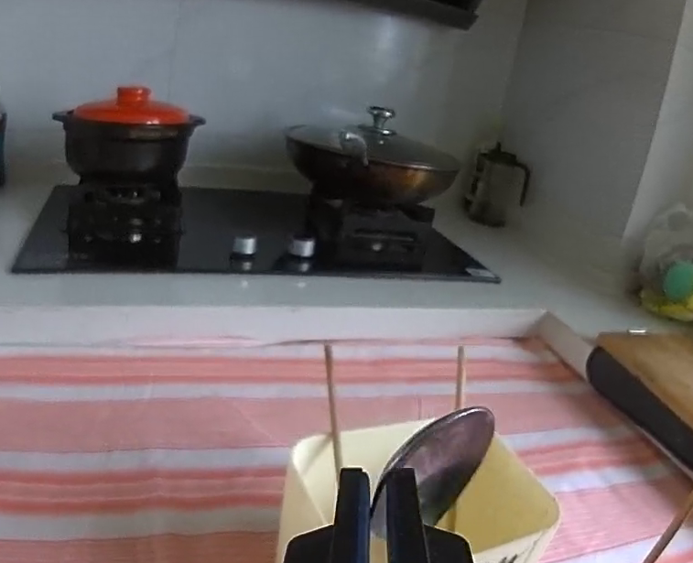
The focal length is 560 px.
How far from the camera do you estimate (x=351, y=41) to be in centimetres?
116.6

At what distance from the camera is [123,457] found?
475mm

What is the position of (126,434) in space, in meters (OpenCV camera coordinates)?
(-0.215, 0.144, 0.506)

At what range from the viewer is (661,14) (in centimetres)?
86.5

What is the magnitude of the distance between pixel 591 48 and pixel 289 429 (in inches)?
39.20

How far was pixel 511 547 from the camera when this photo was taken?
0.30m

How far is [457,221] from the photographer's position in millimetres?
1262

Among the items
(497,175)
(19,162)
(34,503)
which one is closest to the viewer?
(34,503)

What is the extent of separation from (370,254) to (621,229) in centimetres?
49.1

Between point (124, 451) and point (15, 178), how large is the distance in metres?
0.82

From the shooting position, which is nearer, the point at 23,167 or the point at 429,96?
the point at 23,167

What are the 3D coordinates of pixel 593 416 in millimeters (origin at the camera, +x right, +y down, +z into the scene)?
(330, 176, 689)

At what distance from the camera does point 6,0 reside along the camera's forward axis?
2.878 feet

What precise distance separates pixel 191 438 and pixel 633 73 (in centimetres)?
99.6

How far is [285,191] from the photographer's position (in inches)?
48.44

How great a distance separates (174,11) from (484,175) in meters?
0.78

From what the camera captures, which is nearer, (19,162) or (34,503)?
(34,503)

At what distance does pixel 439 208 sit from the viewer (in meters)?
1.35

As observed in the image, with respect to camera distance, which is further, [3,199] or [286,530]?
[3,199]

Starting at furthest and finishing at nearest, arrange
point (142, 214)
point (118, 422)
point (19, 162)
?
point (19, 162) > point (142, 214) > point (118, 422)

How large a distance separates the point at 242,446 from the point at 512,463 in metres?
0.27

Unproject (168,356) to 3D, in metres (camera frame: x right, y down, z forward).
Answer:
(-0.212, 0.086, 0.645)

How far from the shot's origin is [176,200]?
898 millimetres
